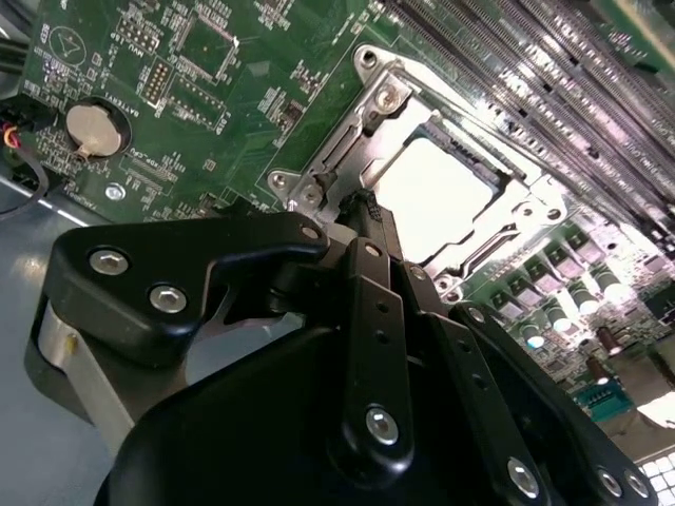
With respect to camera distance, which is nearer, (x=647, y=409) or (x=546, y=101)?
(x=546, y=101)

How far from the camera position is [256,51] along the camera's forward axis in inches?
5.49

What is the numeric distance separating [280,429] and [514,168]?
130 millimetres

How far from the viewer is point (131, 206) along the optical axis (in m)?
0.178

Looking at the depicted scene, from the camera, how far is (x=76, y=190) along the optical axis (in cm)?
17.5

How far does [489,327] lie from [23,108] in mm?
173

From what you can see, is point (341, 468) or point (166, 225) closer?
point (341, 468)

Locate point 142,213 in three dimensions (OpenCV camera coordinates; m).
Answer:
(-0.084, -0.016, 0.180)

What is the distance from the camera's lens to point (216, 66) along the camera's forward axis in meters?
0.143

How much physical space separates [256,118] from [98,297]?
101 millimetres

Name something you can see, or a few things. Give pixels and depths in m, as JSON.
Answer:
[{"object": "motherboard", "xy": [210, 96], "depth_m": 0.149}]

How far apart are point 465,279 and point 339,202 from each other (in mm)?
66

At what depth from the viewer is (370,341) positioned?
3.24 inches

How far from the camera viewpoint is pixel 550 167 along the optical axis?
0.155 metres

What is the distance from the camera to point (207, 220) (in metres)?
0.100

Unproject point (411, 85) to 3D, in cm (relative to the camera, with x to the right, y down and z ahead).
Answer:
(2.5, -5.5, 13.9)

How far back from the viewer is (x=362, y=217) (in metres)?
0.145

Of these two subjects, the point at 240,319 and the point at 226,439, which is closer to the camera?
the point at 226,439
